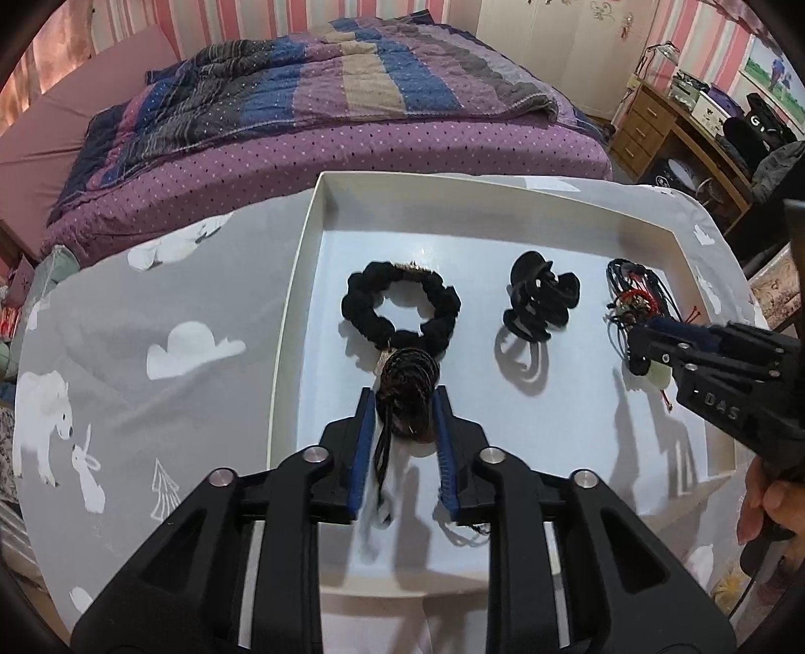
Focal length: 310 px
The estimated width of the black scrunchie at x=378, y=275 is 62mm.
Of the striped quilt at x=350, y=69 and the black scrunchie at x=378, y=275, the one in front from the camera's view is the black scrunchie.
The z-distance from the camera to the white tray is 167mm.
